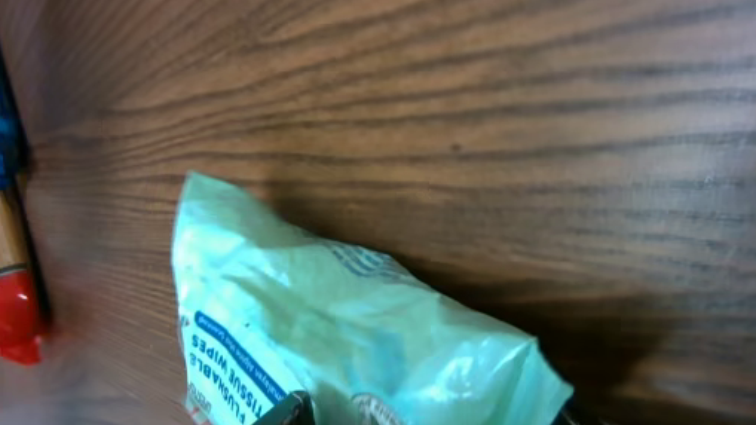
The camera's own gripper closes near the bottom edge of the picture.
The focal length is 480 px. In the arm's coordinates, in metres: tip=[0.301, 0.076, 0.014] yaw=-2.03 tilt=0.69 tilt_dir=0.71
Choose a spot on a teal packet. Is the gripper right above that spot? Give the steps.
Teal packet: pixel (438, 393)
Where the gripper would land: (425, 418)
Error right in the picture ≈ 0.006 m
Error up in the picture ≈ 0.008 m
Picture right, in the arm's axes = (cos(yaw), sin(yaw)) = (cos(-2.03), sin(-2.03)) = (-0.443, -0.896)
Picture up, in the arm's axes = (-sin(yaw), cos(yaw)) = (0.896, -0.443)
Move = error right × picture right + error up × picture up = 0.006 × (-0.443, -0.896) + 0.008 × (0.896, -0.443) = (0.005, -0.009) m
New position = tip + move = (0.301, 0.076) + (0.005, -0.009) = (0.306, 0.067) m
Distance to move = √(0.005² + (-0.009)²) = 0.010 m
Lined up (within 0.02 m)? 0.010 < 0.02, so yes
